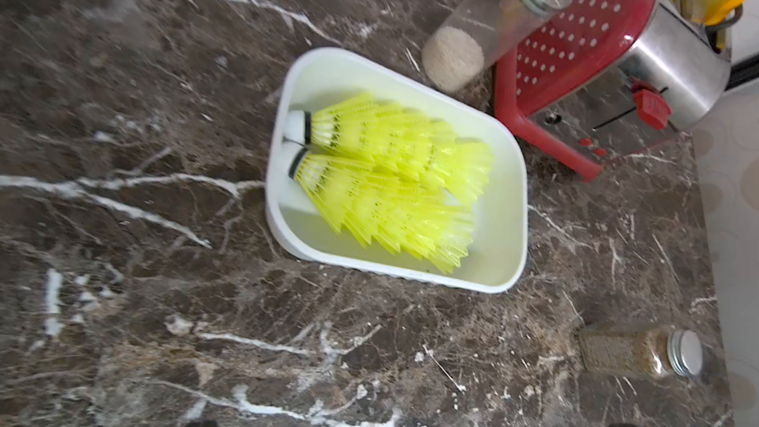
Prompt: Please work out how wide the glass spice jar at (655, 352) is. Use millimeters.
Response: Around 51mm.

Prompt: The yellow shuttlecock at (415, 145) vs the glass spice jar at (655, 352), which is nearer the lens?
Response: The yellow shuttlecock.

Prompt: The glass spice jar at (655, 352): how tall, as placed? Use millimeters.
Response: Around 115mm.

